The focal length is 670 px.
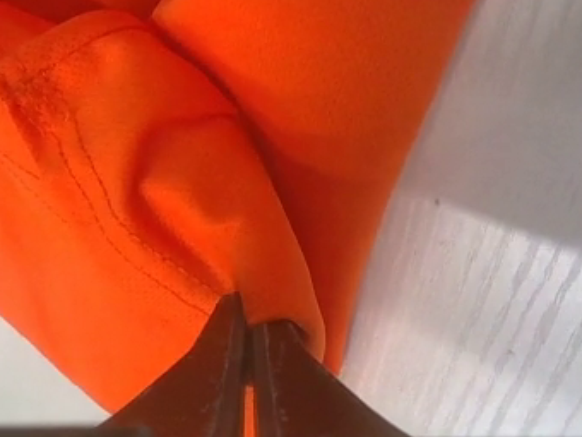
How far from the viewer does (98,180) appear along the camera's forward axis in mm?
154

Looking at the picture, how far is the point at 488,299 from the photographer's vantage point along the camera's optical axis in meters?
0.166

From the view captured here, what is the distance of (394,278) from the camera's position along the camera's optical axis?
0.588 ft

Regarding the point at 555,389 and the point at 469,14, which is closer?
the point at 469,14

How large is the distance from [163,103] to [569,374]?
116 mm

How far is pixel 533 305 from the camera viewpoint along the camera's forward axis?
0.528 ft

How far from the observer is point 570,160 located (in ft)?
0.472

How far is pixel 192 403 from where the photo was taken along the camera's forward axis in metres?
0.087

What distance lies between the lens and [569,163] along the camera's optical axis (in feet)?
0.474

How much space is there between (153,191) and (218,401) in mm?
72

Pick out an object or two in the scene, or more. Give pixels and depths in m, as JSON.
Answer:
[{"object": "bunched cloth", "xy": [148, 167], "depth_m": 0.151}]

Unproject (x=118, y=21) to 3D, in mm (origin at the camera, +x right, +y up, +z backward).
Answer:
(-42, 48, -162)

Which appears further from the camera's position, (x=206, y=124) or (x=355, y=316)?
(x=355, y=316)

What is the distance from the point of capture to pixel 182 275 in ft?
0.499

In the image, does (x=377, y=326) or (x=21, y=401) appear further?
(x=21, y=401)

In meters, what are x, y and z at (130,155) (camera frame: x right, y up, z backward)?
(-0.036, 0.014, -0.150)

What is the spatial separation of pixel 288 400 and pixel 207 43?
0.098m

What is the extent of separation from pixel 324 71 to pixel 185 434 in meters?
0.097
